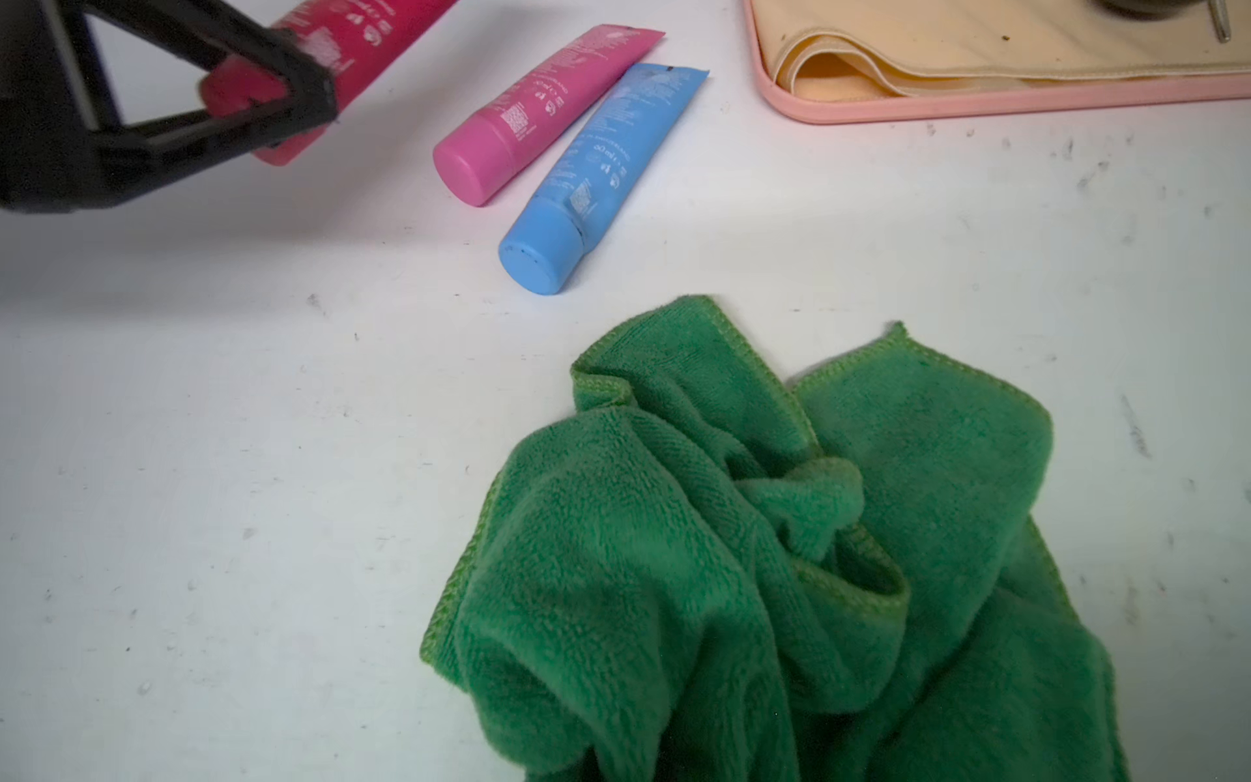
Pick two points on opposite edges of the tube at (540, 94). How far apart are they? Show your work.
Physical size ~ 3.2 cm
Endpoints: (525, 76), (569, 126)
Size in the image = sqrt((569 - 525)**2 + (126 - 76)**2) = 67 px
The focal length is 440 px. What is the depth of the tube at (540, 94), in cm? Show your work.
Distance from the camera = focal length * physical size / size in the image = 440 * 3.2 / 67 = 21.0 cm
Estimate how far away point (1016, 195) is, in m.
0.189
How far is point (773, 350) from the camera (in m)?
0.167
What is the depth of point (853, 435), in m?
0.147
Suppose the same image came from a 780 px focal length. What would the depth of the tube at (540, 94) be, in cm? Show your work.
Distance from the camera = focal length * physical size / size in the image = 780 * 3.2 / 67 = 37.3 cm
